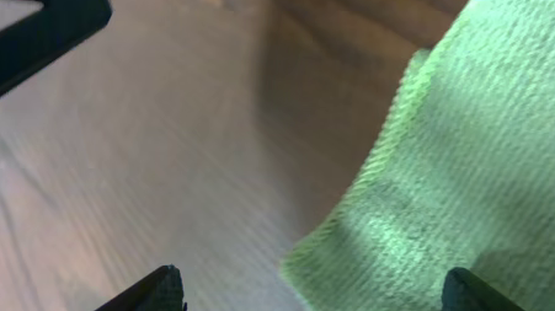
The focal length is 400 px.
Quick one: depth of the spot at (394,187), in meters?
0.118 meters
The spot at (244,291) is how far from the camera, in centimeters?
18.3 centimeters
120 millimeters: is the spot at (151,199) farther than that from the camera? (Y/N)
Y
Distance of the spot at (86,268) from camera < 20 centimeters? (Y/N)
N
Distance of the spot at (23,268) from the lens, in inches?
13.0 inches
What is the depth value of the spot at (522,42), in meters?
0.103 meters
